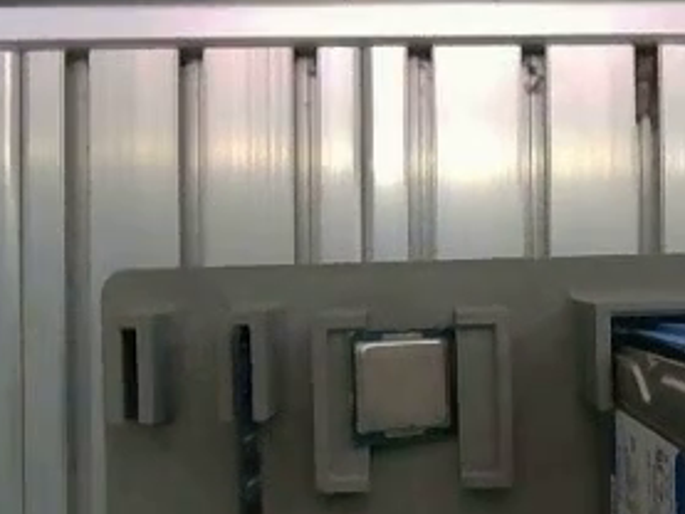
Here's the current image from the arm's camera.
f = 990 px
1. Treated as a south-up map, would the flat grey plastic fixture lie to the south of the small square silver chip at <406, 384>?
no
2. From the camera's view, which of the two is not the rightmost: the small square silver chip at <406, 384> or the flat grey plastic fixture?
the flat grey plastic fixture
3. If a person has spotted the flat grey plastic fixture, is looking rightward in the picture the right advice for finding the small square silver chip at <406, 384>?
yes
